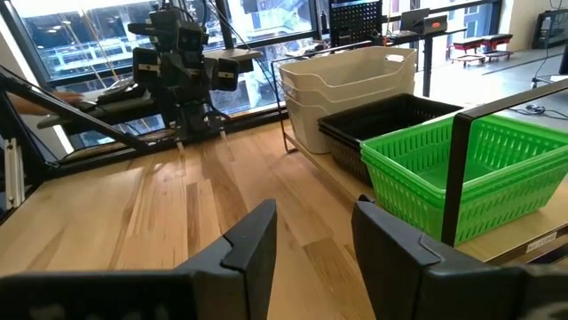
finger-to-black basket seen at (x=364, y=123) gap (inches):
13.9
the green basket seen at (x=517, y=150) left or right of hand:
right
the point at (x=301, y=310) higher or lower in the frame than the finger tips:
lower
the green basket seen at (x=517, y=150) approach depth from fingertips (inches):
7.5
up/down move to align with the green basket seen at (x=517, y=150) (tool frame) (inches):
1.6 down
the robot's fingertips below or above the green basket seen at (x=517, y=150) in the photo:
below
